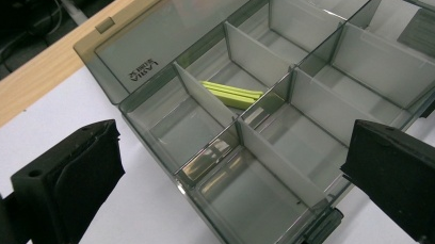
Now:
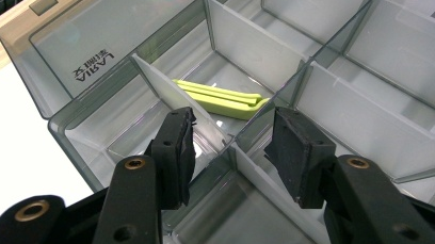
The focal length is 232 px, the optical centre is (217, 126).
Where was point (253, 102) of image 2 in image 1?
[257, 97]
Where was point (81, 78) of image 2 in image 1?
[135, 79]
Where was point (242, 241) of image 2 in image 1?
[245, 195]
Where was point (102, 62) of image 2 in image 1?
[150, 68]
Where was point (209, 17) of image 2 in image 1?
[227, 36]
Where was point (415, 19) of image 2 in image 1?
[372, 40]
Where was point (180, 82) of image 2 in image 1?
[205, 82]
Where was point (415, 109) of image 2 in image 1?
[383, 106]
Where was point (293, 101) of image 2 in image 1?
[287, 97]
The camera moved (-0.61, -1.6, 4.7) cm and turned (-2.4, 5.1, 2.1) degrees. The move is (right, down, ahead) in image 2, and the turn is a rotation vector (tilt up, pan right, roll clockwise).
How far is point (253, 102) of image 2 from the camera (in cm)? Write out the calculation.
Same point in image 1: (257, 97)
Lens distortion: small
Without the rotation = (257, 97) rotated by (2.4, -5.1, -2.1) degrees = (235, 86)
Shift in x = 235 - 253 = -18 px
Pixels from centre = 235 - 217 = 18 px
Depth = (focal length * move right - pixels from centre * move ahead) / shift = (232 * (-0.61) - 18 * 4.7) / (-18) = (-141.52 - 84.6) / (-18) = -226.12 / (-18) = 12.6 cm
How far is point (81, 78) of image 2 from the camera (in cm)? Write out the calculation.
Same point in image 1: (135, 79)
Lens distortion: small
Without the rotation = (135, 79) rotated by (2.4, -5.1, -2.1) degrees = (108, 70)
Shift in x = 108 - 81 = 27 px
Pixels from centre = 108 - 217 = -109 px
Depth = (focal length * move right - pixels from centre * move ahead) / shift = (232 * (-0.61) - (-109) * 4.7) / 27 = (-141.52 - (-512.3)) / 27 = 370.78 / 27 = 13.7 cm
